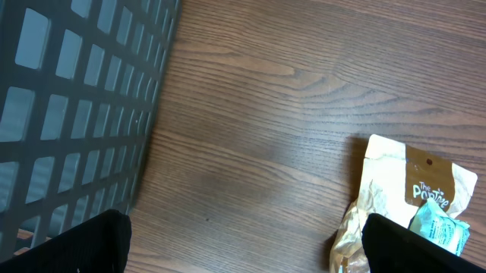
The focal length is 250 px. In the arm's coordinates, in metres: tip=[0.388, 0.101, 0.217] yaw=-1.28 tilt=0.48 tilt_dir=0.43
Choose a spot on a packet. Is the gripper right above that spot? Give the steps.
Packet: pixel (443, 230)
Where the gripper would land: (254, 166)
Gap right in the picture ≈ 0.186 m
Gap up in the picture ≈ -0.052 m
Picture right, in the arm's axes = (cos(yaw), sin(yaw)) = (cos(-1.28), sin(-1.28)) = (0.287, -0.958)
Picture up, in the arm's axes = (-sin(yaw), cos(yaw)) = (0.958, 0.287)
Move = gap right * picture right + gap up * picture up = 0.186 * (0.287, -0.958) + (-0.052) * (0.958, 0.287) = (0.004, -0.193) m
Goal = tip + move = (0.388, 0.101) + (0.004, -0.193) = (0.392, -0.092) m
Length of the move = sqrt(0.004^2 + (-0.193)^2) = 0.193 m
Lined up (within 0.02 m)? 0.193 >= 0.02, so no
